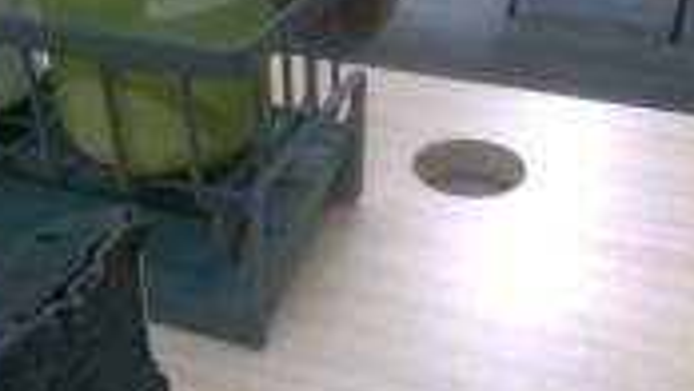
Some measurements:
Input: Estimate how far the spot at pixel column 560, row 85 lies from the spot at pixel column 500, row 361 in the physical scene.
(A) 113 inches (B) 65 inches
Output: B
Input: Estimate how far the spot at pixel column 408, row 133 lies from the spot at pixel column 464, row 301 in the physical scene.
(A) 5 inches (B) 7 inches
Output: A
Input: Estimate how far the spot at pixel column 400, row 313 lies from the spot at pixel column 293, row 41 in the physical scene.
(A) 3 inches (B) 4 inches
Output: B
